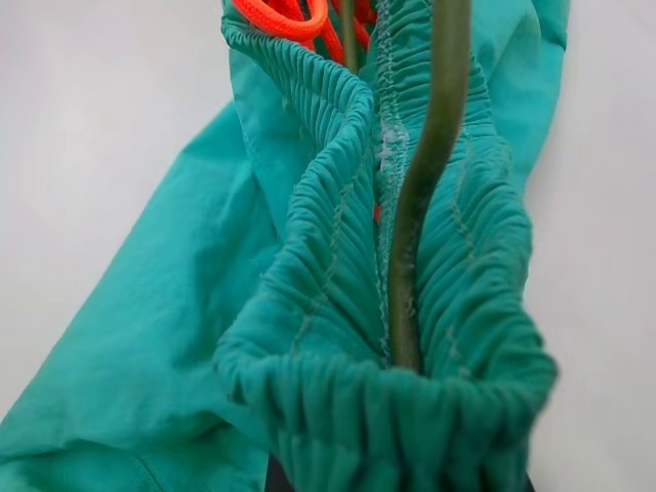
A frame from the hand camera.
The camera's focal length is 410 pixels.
**Range to point column 461, row 176?**
Roughly 8.3 centimetres from the viewpoint.

**Tell which is farther away: point column 414, row 21 or point column 361, row 478.**
That's point column 414, row 21.

**Camera-to-point column 153, row 407 range?**
That's 12.1 centimetres.

**Calculate the distance from point column 323, row 333 to point column 153, row 407.**
Roughly 7.7 centimetres in a straight line.

**does point column 323, row 333 exceed 10 centimetres in distance from the camera**
Nope.

**From the camera's point of view, is point column 298, row 295 more than 10 centimetres away?**
Nope.

**Looking at this photo, what's the depth of point column 453, row 38?**
It's 6.7 centimetres away.

